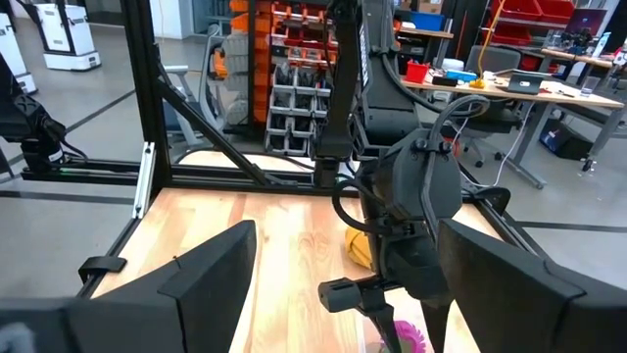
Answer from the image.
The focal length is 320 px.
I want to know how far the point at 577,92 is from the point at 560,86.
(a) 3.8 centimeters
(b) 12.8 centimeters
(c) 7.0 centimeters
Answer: b
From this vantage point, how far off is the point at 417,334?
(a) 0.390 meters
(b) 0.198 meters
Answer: a
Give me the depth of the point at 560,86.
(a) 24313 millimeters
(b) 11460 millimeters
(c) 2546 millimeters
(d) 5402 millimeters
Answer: c
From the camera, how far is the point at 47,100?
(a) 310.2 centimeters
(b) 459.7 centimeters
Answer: a
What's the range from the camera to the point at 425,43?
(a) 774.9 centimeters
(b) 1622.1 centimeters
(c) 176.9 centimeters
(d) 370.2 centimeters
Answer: d
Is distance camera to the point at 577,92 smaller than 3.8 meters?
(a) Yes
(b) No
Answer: a
